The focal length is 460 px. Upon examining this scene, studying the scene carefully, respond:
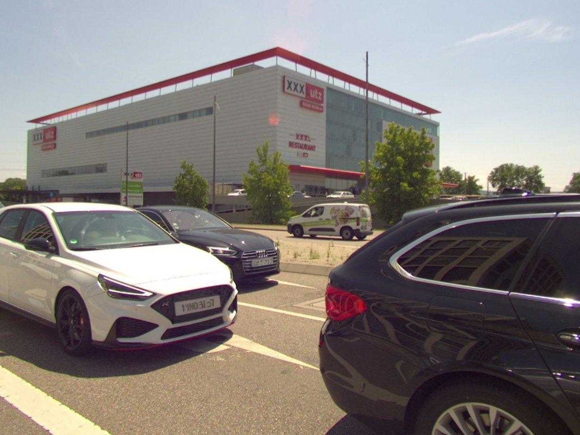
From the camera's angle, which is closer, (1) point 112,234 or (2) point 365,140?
(1) point 112,234

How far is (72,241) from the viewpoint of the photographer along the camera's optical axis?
479 cm

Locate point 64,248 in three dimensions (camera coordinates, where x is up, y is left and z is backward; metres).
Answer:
(-0.31, 2.31, -4.62)

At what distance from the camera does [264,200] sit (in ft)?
138

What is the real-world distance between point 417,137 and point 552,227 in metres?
33.9

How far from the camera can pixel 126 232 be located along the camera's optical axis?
254 inches

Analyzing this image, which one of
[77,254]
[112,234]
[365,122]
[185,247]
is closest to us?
[77,254]

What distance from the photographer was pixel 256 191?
140 ft

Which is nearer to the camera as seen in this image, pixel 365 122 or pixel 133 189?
pixel 365 122

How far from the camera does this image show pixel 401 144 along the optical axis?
117 ft

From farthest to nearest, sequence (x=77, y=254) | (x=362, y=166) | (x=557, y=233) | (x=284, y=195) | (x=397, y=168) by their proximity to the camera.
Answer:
(x=284, y=195), (x=362, y=166), (x=397, y=168), (x=77, y=254), (x=557, y=233)

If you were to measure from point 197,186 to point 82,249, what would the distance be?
4627 cm

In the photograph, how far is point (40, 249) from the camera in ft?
15.4

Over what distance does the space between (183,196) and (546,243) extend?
49.8 meters

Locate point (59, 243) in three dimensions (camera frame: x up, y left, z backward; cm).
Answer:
(-27, 240, -469)

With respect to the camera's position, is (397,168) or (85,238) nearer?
(85,238)

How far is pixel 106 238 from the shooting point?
239 inches

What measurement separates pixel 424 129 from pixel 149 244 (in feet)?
105

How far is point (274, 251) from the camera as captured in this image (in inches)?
318

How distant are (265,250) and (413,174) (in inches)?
1069

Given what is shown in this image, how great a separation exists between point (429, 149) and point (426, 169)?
1503mm

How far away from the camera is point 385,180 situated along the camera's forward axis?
34943 millimetres

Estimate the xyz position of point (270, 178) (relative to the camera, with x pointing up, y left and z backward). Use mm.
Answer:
(3451, 1797, -41646)
